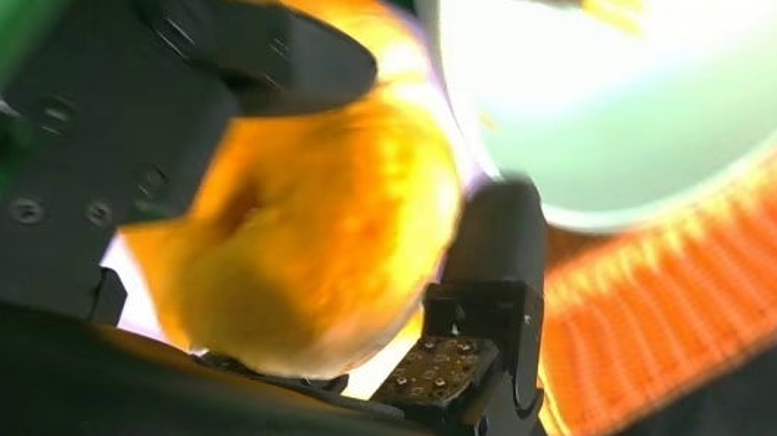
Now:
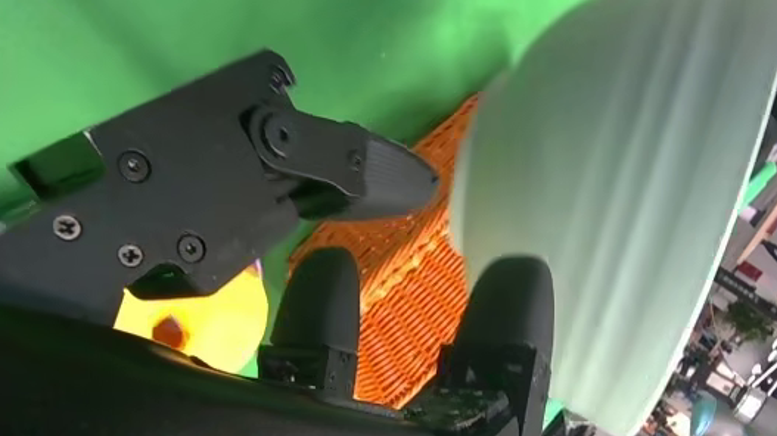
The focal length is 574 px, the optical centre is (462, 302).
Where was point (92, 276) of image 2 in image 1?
on the gripper
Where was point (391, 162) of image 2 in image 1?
moved
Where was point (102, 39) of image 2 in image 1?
out of view
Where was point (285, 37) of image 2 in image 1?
out of view
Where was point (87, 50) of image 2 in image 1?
out of view
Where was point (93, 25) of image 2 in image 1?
out of view
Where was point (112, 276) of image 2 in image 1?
on the gripper
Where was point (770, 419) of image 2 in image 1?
out of view
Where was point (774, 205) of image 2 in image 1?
out of view
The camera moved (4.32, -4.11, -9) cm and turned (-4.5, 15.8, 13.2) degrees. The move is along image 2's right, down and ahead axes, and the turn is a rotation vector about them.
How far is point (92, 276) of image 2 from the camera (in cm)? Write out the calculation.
Match in image 1: it moves with the camera, so can't triangulate
Depth: about 7.8 cm
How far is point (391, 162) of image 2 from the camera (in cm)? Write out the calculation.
Match in image 1: it moved, so can't triangulate
Depth: about 13.4 cm
